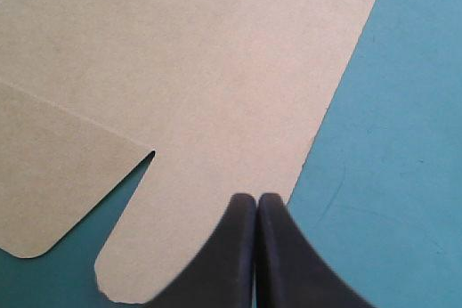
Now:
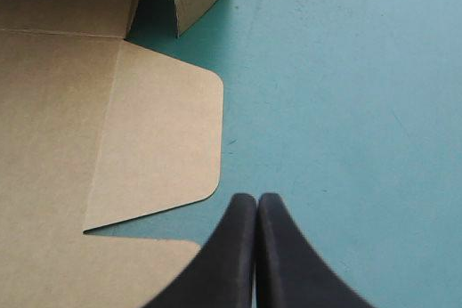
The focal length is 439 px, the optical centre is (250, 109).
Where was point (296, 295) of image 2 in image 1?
on the gripper
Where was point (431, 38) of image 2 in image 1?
out of view
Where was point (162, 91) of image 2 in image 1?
[247, 33]
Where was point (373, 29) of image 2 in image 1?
out of view
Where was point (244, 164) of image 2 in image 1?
[332, 121]
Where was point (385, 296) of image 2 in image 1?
out of view
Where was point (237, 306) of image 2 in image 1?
on the gripper
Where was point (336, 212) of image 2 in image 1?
[432, 186]
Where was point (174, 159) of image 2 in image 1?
[256, 109]
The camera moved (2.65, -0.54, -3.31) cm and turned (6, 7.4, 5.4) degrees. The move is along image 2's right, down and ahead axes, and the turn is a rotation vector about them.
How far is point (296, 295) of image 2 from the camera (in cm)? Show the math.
Same point in image 1: it moves with the camera, so can't triangulate
Depth ≈ 7.3 cm
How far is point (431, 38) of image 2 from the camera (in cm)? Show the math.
Same point in image 1: out of view, so can't triangulate
Depth ≈ 47.2 cm
